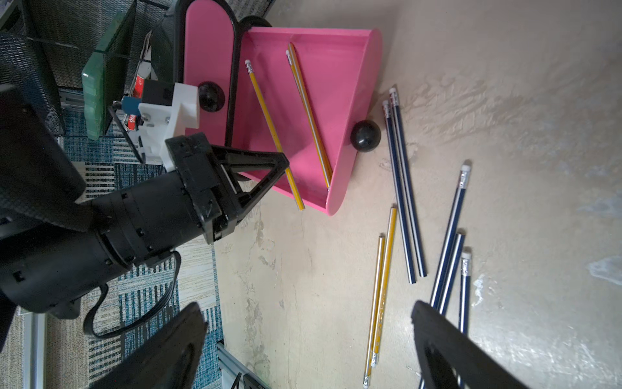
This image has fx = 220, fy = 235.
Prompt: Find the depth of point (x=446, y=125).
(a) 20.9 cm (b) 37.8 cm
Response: (a)

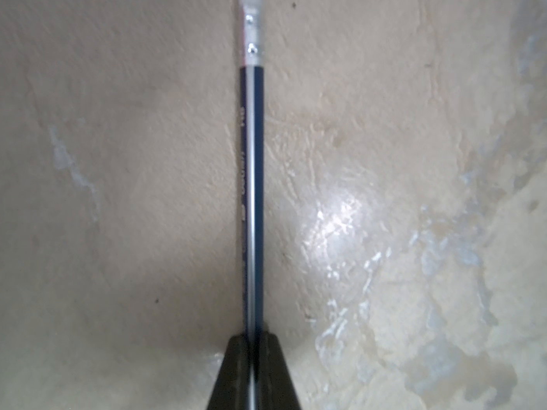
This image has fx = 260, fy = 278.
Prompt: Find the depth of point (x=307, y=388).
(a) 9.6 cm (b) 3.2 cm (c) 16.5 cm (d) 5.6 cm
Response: (a)

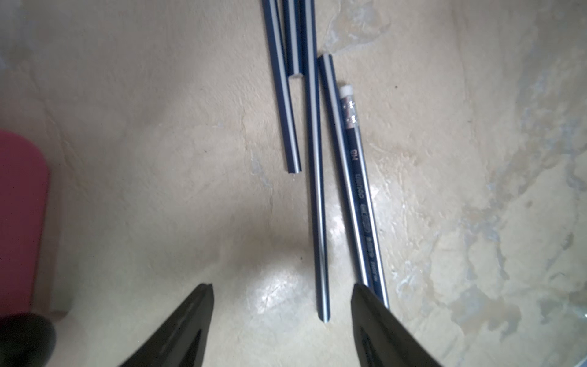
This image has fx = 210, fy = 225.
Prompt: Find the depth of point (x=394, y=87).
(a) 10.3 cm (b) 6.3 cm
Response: (a)

